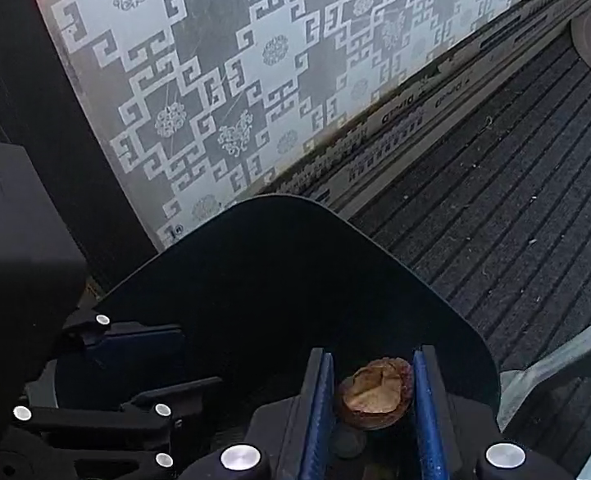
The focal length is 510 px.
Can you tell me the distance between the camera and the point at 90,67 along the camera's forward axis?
294 mm

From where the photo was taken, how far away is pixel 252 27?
14.79 inches

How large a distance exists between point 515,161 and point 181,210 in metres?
0.506

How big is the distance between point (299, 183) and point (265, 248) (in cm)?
20.8

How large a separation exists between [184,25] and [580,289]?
559 millimetres

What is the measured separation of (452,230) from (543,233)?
0.131 m

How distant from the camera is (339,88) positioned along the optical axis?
514mm

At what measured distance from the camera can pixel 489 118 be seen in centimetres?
75.0

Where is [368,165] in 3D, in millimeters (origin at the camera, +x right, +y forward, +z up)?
(92, 630, 95)

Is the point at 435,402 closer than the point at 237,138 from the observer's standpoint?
Yes

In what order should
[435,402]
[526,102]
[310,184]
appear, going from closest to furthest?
[435,402]
[310,184]
[526,102]

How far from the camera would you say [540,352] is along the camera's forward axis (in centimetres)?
54.5

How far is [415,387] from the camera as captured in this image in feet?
0.362

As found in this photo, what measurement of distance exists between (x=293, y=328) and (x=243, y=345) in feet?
0.173

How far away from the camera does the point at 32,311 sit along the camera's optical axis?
0.112 metres

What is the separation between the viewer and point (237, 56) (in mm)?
384

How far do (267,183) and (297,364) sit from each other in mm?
200

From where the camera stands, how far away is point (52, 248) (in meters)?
0.120

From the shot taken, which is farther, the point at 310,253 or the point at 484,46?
the point at 484,46

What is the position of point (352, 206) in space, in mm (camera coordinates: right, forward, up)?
(75, 656, 44)

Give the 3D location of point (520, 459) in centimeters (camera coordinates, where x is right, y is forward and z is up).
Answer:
(3.6, 7.1, -3.7)

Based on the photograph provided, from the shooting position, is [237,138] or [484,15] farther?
[484,15]

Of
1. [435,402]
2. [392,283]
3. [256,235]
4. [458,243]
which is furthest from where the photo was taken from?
[458,243]
